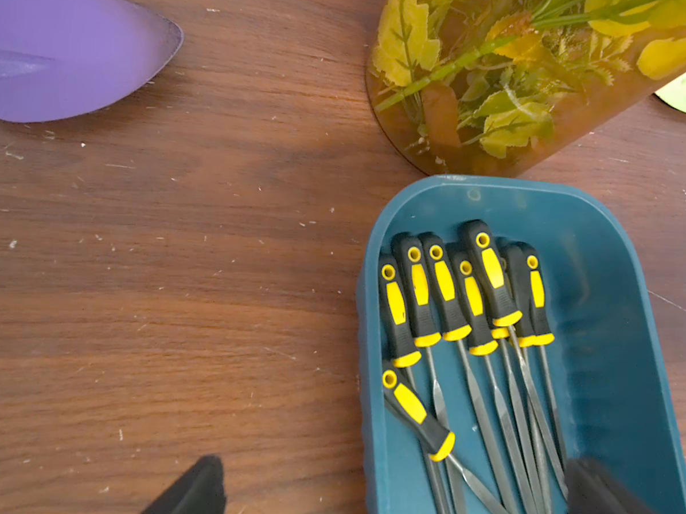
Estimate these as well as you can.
1. How far from the tips of my gripper is the vase?
[A] 23.9 in
[B] 7.1 in
[C] 13.0 in
B
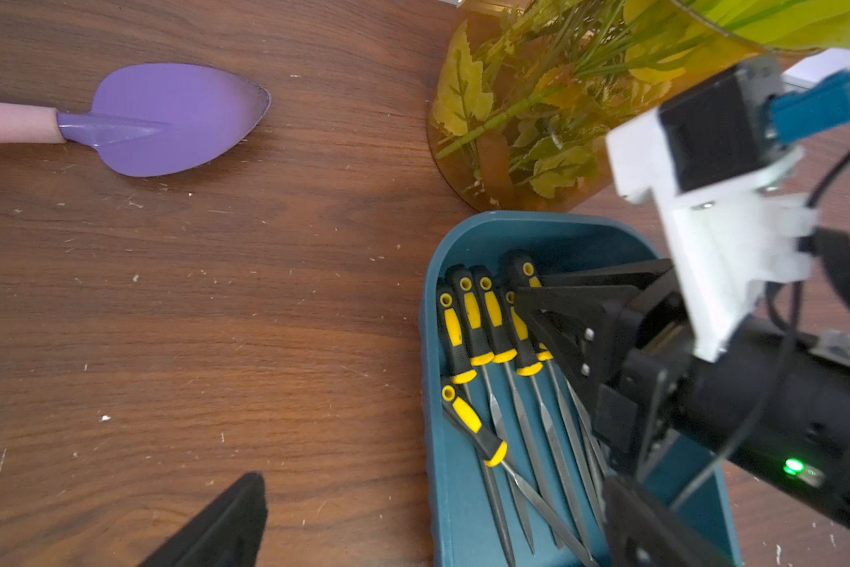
2. How far from the tips of my gripper is the purple trowel?
[A] 10.1 in
[B] 19.0 in
A
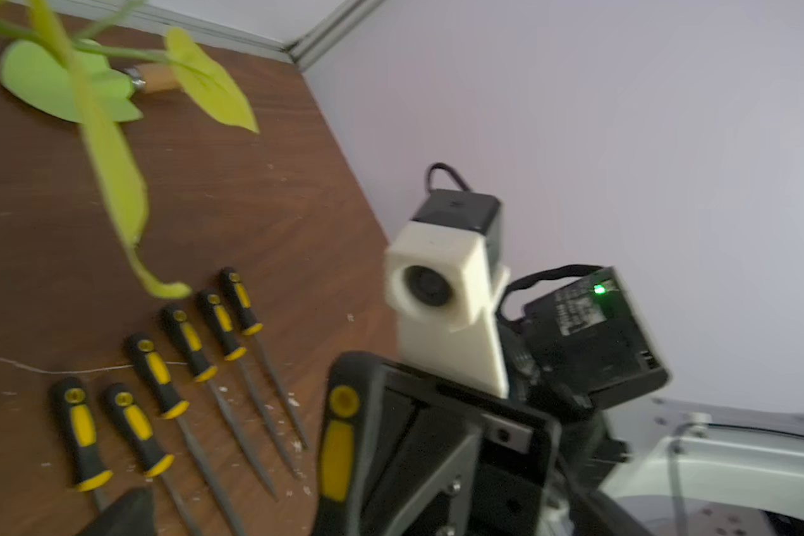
3. How far from the tips of my gripper is the green trowel?
[A] 56.9 in
[B] 29.1 in
[C] 14.9 in
C
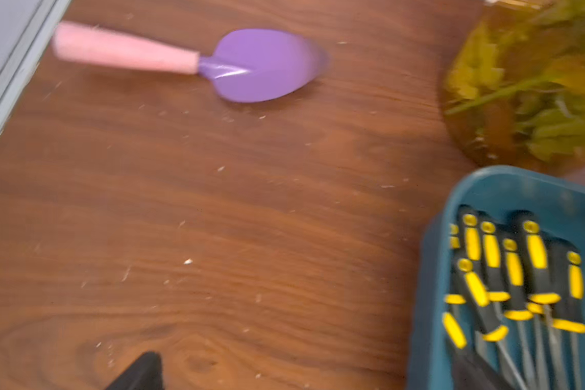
4. How far from the tips of my gripper is the purple trowel?
[A] 10.1 in
[B] 19.9 in
[C] 39.4 in
A
